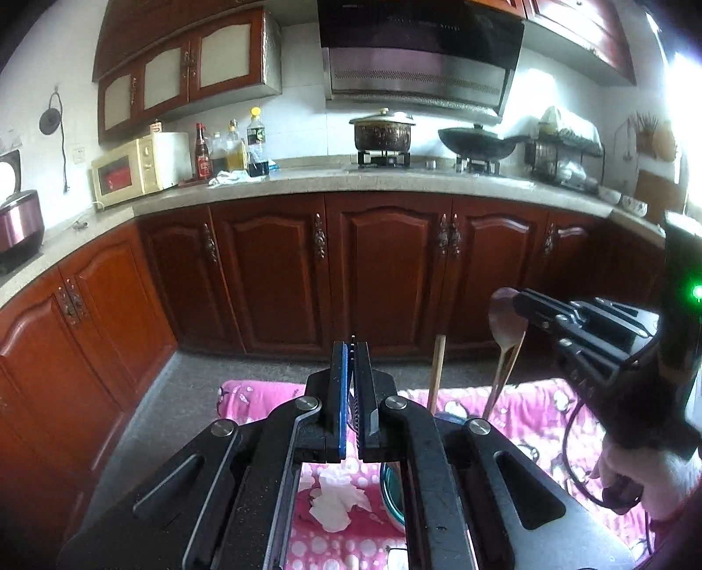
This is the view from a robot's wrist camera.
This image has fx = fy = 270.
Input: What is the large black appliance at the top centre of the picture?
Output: It is a range hood.
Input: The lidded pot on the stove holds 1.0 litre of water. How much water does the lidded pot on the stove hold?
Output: The lidded pot holds 1.0 litre of water.
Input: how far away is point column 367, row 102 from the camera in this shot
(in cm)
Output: 109.0 cm
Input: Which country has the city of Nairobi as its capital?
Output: Kenya
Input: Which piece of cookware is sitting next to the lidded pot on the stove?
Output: A black wok is next to the lidded pot.
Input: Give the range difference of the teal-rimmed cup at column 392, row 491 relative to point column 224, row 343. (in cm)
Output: -94.0 cm
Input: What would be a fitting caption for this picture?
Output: A robot gripper reaches over a pink patterned cloth in a kitchen with dark reddish wooden cabinets.
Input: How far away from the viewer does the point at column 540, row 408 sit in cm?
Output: 30.7 cm
